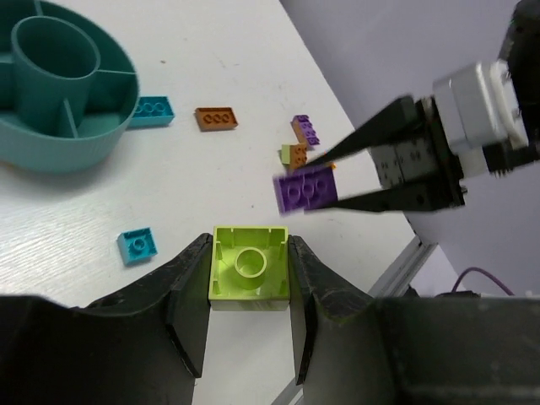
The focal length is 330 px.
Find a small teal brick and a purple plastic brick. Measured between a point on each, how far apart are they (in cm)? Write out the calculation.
Small teal brick: at (136, 244), depth ~ 36.6 cm
Purple plastic brick: at (308, 189), depth ~ 28.4 cm
Gap in the image plane ~ 18.8 cm
Depth gap = 36.6 - 28.4 = 8.2 cm
Straight-line distance = sqrt(gap in the image plane**2 + depth gap**2) = sqrt(18.8**2 + 8.2**2) = 20.5 cm
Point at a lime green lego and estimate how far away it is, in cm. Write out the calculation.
Position in the image: (250, 270)
Edge pixels: (248, 227), (248, 310)
Size in the image = 310 - 227 = 83 px
Real size ~ 3.5 cm
Depth = focal length * real size / size in the image = 330 * 3.5 / 83 = 13.9 cm
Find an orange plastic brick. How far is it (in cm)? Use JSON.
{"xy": [218, 118], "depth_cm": 50.7}
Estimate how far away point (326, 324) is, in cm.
6.0
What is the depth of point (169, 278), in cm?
9.3
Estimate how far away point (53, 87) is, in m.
0.272
